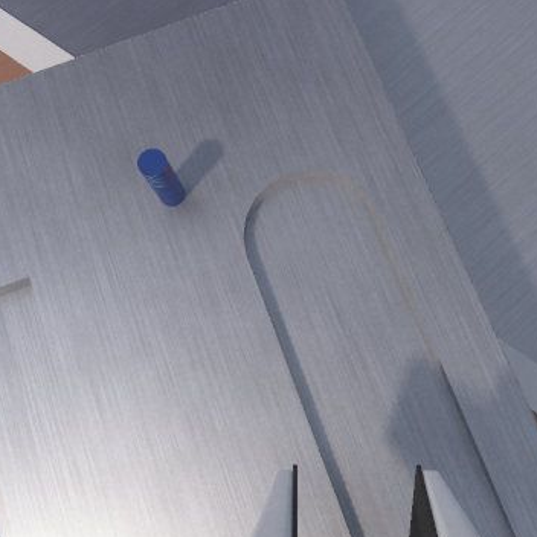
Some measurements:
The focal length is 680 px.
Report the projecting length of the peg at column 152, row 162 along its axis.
2.0cm

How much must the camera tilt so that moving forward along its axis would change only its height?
15°

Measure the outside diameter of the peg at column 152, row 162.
0.7cm

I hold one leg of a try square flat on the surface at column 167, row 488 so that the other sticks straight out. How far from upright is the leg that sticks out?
0°

